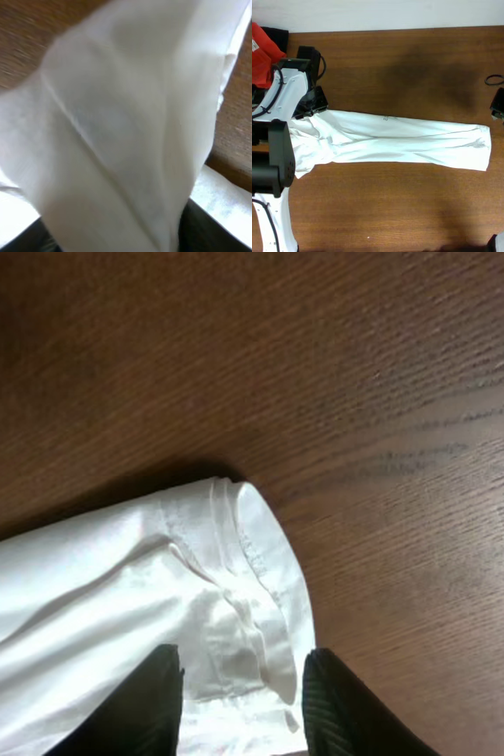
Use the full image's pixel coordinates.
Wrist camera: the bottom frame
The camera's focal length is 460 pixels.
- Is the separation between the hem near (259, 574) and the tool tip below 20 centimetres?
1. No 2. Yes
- 2.
